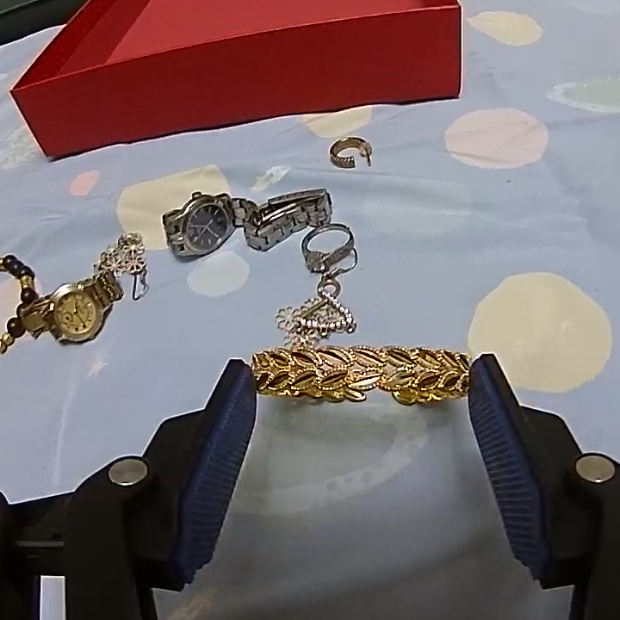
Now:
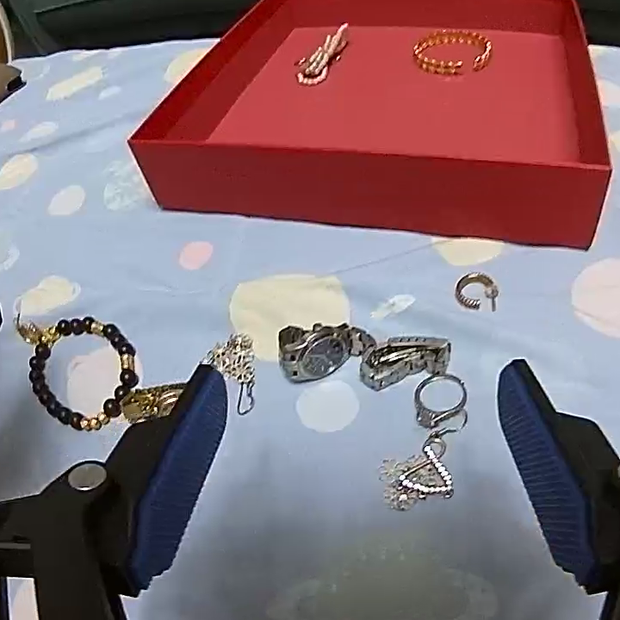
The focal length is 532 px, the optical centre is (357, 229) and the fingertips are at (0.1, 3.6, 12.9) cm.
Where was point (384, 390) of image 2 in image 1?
[272, 249]
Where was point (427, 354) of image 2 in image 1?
[307, 205]
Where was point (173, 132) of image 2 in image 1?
[53, 82]
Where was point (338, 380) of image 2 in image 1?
[227, 250]
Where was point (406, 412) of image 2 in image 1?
[296, 263]
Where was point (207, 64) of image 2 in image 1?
[78, 21]
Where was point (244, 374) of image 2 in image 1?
[135, 265]
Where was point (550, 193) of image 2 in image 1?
[404, 49]
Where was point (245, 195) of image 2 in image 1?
[124, 123]
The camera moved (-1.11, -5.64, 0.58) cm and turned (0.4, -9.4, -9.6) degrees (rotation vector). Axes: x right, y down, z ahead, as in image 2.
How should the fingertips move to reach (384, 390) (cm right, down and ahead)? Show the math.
Same point in image 1: (272, 249)
Lens distortion: small
Corrected for the turn = (272, 249) rotated by (-0.4, 9.4, 9.6) degrees = (357, 245)
Parallax in y = 245 − 390 = -145 px
Pixels from centre = 245 − 229 = 16 px
Depth = (focal length × move down − pixels from centre × move ahead) ÷ parallax = (532 × (-5.64) − 16 × 0.58) ÷ (-145) = (-3000.48 − 9.28) ÷ (-145) = -3009.76 ÷ (-145) = 20.8 cm
Right of the camera ≈ 1.1 cm
Down from the camera ≈ 6.5 cm
Offset = (right, down, depth) − fingertips = (1.1, 6.5, 20.8) − (0.1, 3.6, 12.9) = (1.0, 2.9, 7.9) cm
Between the fingers? no
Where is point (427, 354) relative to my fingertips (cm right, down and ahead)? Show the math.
Same point in image 1: (307, 205)
Lens distortion: small
Corrected for the turn = (307, 205) rotated by (-0.4, 9.4, 9.6) degrees = (398, 208)
Parallax in y = 208 − 354 = -146 px
Pixels from centre = 208 − 229 = -21 px
Depth = (focal length × move down − pixels from centre × move ahead) ÷ parallax = (532 × (-5.64) − (-21) × 0.58) ÷ (-146) = (-3000.48 − (-12.18)) ÷ (-146) = -2988.3 ÷ (-146) = 20.5 cm
Right of the camera = (x − centre x) × depth ÷ focal length = (427 − 357) × 20.5 ÷ 532 = 2.7 cm
Down from the camera = (y − centre y) × depth ÷ focal length = (354 − 229) × 20.5 ÷ 532 = 4.8 cm
Offset = (right, down, depth) − fingertips = (2.7, 4.8, 20.5) − (0.1, 3.6, 12.9) = (2.6, 1.2, 7.6) cm
Between the fingers? no
